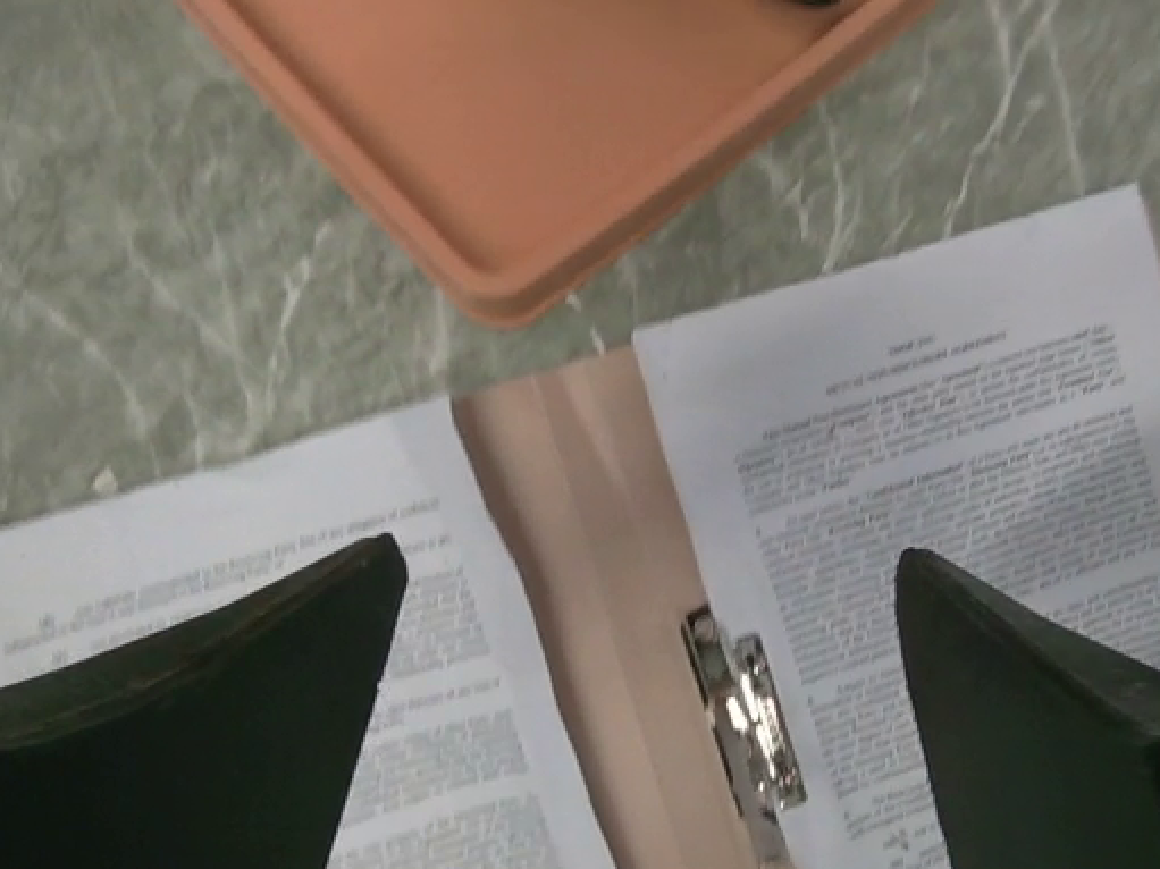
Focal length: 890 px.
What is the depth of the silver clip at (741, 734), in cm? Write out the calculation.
Physical span ~ 2.6 cm
Edge pixels: (718, 742), (783, 722)
Span in pixels = sqrt((783 - 718)**2 + (742 - 722)**2) = 68 px
Distance from the camera = focal length * physical span / span in pixels = 890 * 2.6 / 68 = 34.0 cm
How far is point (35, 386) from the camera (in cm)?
30.9
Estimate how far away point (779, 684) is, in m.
0.342
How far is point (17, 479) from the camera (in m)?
0.309
